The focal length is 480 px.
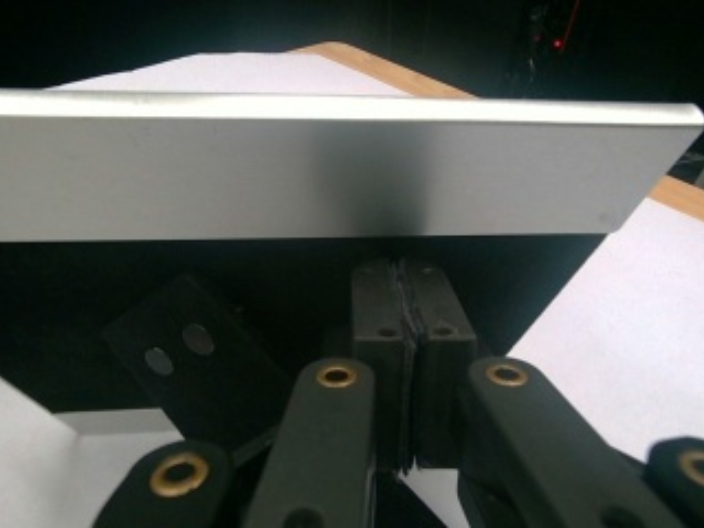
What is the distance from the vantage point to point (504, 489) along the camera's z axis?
0.061m

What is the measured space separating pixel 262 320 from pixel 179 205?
4.4 centimetres

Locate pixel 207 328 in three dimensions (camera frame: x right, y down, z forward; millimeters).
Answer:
(-36, 16, 119)

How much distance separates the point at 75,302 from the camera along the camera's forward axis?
0.116m

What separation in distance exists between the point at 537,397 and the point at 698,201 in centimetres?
40.7

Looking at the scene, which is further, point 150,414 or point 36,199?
point 150,414

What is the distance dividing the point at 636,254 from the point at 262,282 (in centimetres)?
27.3

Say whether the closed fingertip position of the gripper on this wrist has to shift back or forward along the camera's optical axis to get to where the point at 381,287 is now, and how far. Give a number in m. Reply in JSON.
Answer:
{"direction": "back", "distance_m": 0.021}

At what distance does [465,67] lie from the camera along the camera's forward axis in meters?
1.648

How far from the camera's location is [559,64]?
4.983 feet

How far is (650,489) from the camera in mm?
48

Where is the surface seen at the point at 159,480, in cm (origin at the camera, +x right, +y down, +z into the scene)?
(-2.2, 2.4, 5.4)

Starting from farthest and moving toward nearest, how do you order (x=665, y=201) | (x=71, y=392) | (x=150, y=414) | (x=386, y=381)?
(x=665, y=201) → (x=150, y=414) → (x=71, y=392) → (x=386, y=381)

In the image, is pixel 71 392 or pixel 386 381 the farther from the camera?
pixel 71 392

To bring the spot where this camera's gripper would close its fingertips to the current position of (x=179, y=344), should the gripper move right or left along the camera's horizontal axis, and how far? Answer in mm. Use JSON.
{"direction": "left", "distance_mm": 54}

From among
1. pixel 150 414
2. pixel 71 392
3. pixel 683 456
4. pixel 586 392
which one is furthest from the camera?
pixel 586 392

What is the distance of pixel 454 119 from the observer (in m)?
0.090

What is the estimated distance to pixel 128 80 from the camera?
0.437 m

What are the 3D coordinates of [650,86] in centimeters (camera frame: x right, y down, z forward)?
(88.2, -52.5, 140.2)

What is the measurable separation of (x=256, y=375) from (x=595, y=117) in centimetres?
9.8

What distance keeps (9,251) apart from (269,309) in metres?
0.064

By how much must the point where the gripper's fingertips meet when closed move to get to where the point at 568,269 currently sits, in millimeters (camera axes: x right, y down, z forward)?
(44, -5, 5)

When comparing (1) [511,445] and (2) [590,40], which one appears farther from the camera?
(2) [590,40]

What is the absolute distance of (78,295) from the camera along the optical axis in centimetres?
11.5

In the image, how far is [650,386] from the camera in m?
0.227

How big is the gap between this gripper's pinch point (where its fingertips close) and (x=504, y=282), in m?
0.031

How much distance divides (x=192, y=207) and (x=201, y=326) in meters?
0.031
